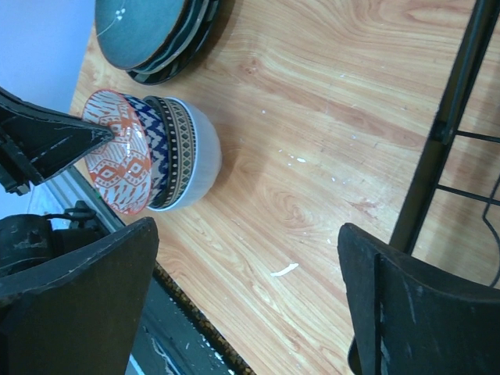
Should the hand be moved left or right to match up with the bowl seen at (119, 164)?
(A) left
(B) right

(A) left

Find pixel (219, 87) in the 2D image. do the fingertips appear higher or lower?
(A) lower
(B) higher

(A) lower

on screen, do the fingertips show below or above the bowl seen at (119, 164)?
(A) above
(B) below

(B) below

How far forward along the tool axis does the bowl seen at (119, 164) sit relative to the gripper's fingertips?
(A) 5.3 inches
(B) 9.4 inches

(A) 5.3 inches

